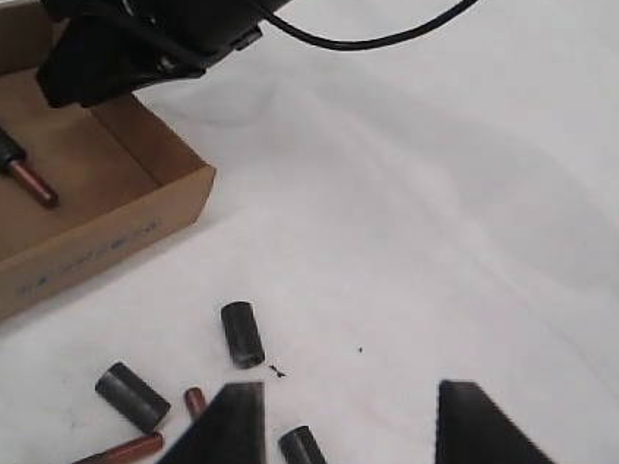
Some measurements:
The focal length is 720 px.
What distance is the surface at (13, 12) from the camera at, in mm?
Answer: It's roughly 414 millimeters from the lens.
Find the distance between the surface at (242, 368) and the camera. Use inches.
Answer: That's 15.3 inches.
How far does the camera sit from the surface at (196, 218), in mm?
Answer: It's 428 millimeters away.
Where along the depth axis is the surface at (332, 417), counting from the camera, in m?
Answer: Its depth is about 0.394 meters.
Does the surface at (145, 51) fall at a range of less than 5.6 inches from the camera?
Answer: No.
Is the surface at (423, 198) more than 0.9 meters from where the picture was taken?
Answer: No.
